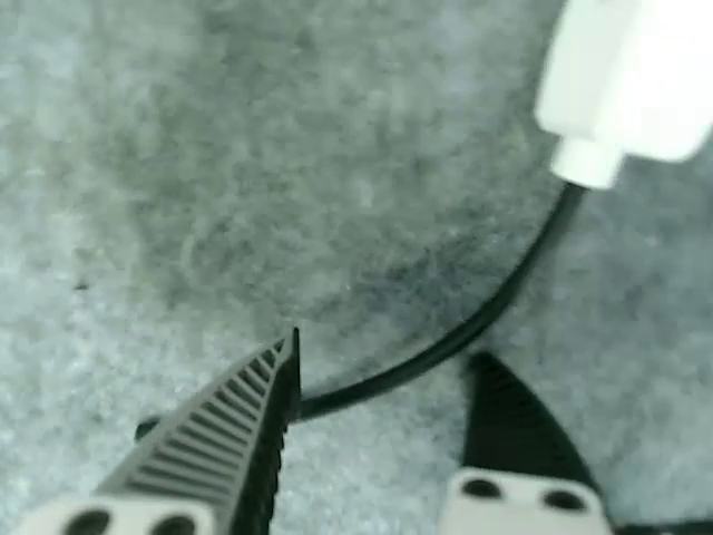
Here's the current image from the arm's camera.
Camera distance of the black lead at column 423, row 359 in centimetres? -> 12
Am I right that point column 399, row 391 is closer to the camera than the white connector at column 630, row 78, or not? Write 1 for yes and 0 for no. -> 0
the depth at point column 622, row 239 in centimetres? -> 11
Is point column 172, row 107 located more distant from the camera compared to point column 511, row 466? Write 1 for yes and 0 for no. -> 1
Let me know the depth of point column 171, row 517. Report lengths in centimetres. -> 7
